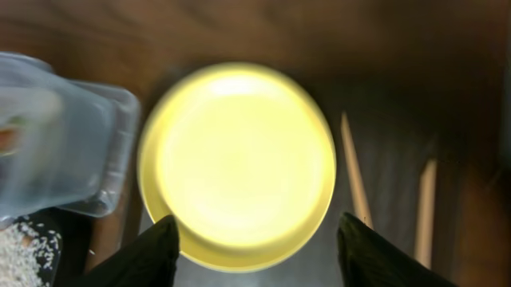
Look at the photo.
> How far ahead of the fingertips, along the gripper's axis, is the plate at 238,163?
154 mm
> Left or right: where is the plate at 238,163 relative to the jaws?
left
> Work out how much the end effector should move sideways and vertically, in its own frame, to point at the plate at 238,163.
left: 15 mm / down: 56 mm
